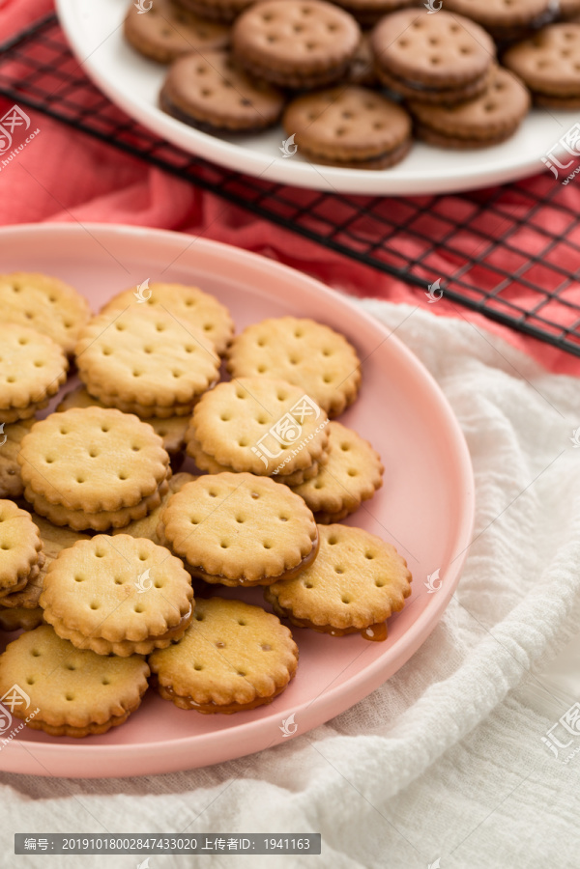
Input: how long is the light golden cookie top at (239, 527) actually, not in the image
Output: Based on the photo, the length of the light golden cookie top at (239, 527) is estimated at 0.042 m.
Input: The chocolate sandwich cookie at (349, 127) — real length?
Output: Taking its longest dimension, the chocolate sandwich cookie at (349, 127) measures about 0.046 m.
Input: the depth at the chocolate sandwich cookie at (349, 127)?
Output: From the lens, the chocolate sandwich cookie at (349, 127) is about 0.498 m away.
